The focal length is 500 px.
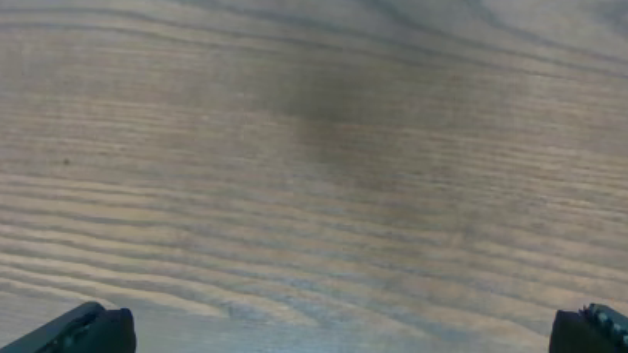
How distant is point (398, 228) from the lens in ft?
1.12

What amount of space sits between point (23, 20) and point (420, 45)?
308 millimetres

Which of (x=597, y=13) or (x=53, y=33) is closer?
(x=597, y=13)

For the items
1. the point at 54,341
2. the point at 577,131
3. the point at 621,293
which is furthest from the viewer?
the point at 577,131

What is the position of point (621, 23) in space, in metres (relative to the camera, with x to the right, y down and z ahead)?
(0.237, -0.118, 0.364)

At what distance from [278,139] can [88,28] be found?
0.17 meters

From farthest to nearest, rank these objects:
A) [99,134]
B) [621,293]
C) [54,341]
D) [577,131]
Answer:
1. [99,134]
2. [577,131]
3. [621,293]
4. [54,341]

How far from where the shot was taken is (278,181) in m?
0.35

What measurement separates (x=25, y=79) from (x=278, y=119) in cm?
19.5

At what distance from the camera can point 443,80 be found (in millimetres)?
364

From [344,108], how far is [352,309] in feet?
0.46

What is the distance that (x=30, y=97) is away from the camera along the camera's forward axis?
0.38m

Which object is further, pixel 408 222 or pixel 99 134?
pixel 99 134

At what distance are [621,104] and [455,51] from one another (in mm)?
127

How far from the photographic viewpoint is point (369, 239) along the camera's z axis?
0.34m

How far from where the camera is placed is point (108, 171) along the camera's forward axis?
36.5 cm

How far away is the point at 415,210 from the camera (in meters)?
0.34

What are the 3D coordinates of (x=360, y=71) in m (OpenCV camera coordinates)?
(0.035, -0.078, 0.370)

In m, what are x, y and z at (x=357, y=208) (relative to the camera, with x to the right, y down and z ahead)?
(0.031, 0.022, 0.347)

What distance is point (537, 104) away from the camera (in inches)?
13.98

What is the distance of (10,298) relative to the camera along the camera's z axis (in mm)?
349

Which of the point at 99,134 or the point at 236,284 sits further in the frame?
the point at 99,134

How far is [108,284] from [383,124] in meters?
0.22
